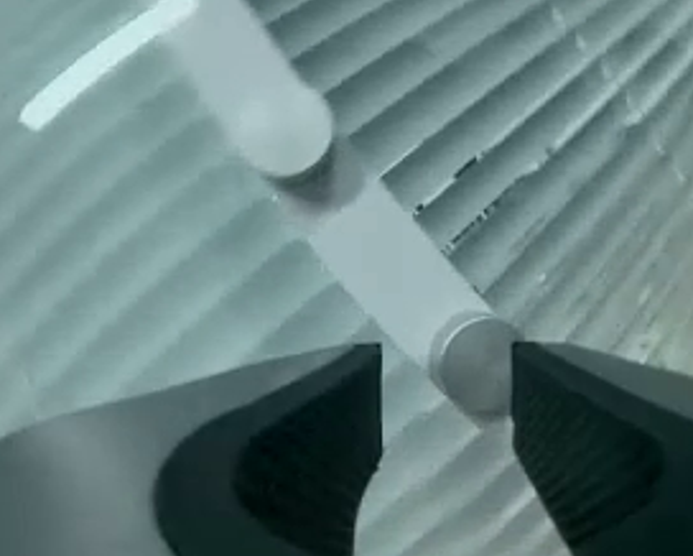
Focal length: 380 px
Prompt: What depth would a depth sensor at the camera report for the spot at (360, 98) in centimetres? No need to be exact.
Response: 16

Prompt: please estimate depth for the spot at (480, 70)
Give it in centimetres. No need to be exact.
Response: 15

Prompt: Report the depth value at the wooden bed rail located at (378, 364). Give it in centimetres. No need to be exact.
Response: no wooden bed rail in this image

